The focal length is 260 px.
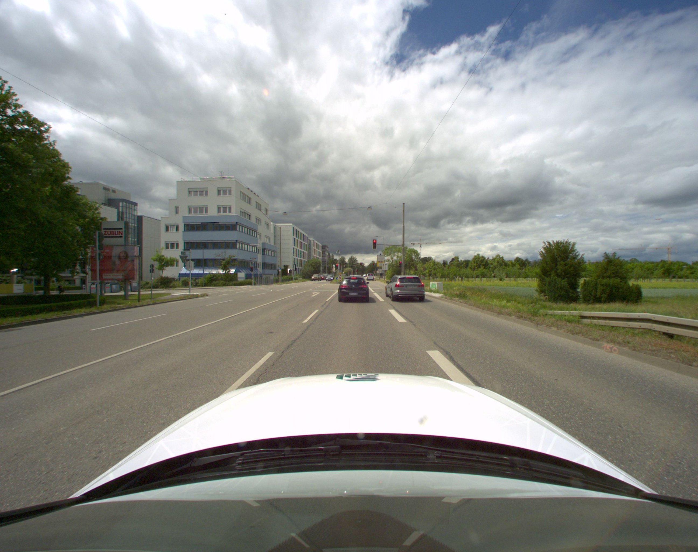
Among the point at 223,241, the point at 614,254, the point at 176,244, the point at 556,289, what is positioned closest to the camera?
the point at 556,289

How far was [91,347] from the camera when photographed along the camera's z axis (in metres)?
5.90

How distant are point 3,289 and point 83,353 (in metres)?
67.9

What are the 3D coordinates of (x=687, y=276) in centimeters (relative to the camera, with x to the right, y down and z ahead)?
(8024, 48, 6281)

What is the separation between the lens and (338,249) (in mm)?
51746

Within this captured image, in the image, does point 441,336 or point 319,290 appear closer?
point 441,336

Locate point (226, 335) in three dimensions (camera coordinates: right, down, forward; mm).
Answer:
(-3295, 1545, 6733)

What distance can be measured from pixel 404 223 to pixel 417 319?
2756cm

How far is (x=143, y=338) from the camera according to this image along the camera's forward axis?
6.55 metres

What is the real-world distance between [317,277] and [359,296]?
46.2 meters

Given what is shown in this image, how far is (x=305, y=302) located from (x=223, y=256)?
148ft

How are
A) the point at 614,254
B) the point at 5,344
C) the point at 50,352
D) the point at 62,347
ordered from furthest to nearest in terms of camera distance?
1. the point at 614,254
2. the point at 5,344
3. the point at 62,347
4. the point at 50,352

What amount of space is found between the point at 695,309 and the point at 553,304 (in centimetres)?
666

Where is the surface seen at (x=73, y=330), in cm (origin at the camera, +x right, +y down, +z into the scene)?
(-861, 170, 801)

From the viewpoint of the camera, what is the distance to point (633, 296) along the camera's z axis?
63.3 ft

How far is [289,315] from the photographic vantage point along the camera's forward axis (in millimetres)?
9958

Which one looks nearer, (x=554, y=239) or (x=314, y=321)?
(x=314, y=321)

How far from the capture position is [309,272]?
223 ft

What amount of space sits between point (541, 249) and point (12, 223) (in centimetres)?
3506

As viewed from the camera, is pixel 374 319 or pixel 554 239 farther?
pixel 554 239

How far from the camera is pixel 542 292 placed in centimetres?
2210

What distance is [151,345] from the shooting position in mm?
5839

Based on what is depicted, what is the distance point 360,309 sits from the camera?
11.3 meters
